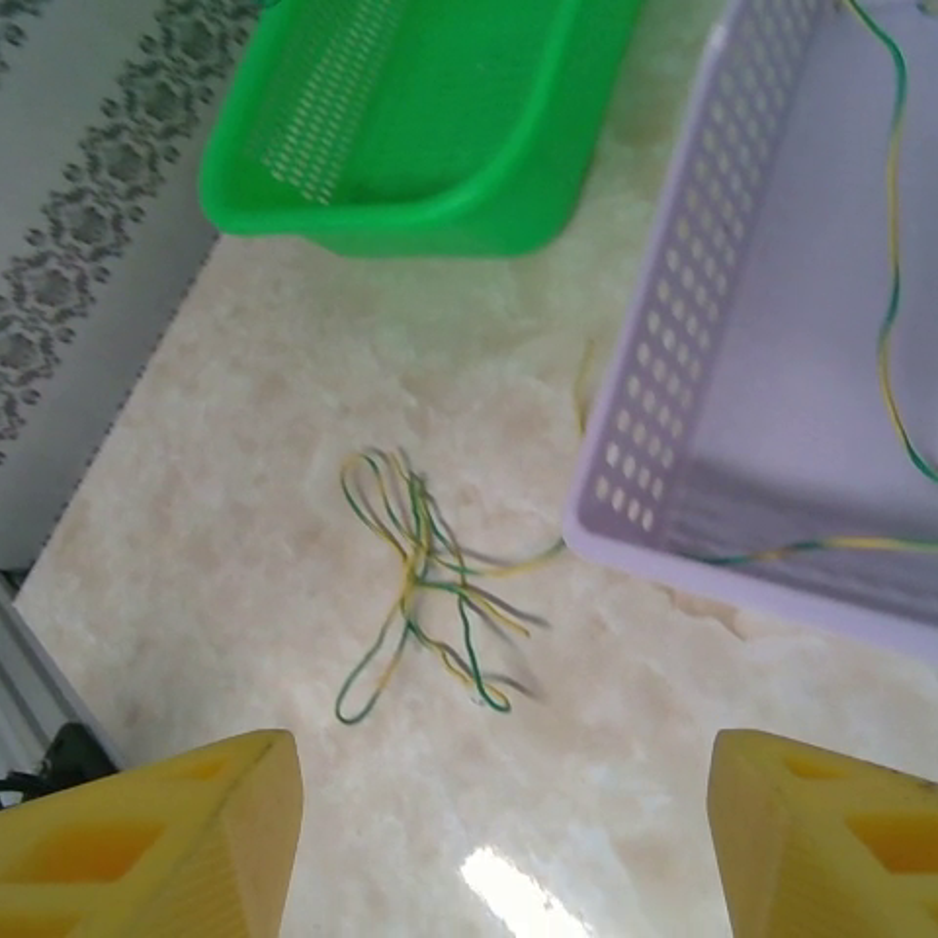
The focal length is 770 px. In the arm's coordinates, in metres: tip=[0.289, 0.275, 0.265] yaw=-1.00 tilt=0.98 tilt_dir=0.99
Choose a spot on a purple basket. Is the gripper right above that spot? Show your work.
Purple basket: pixel (647, 419)
Going straight down, the gripper lands at: (844, 796)
Offset right in the picture ≈ -0.046 m
Offset up in the picture ≈ 0.149 m
Picture right, in the arm's axes = (cos(yaw), sin(yaw)) = (cos(-1.00), sin(-1.00)) = (0.540, -0.841)
Picture up, in the arm's axes = (-sin(yaw), cos(yaw)) = (0.841, 0.540)
Move = offset right × picture right + offset up × picture up = -0.046 × (0.540, -0.841) + 0.149 × (0.841, 0.540) = (0.100, 0.119) m
New position = tip + move = (0.289, 0.275) + (0.100, 0.119) = (0.389, 0.394) m
Distance to move = √(0.100² + 0.119²) = 0.155 m
Lined up (within 0.02 m)? 0.155 ≥ 0.02, so no
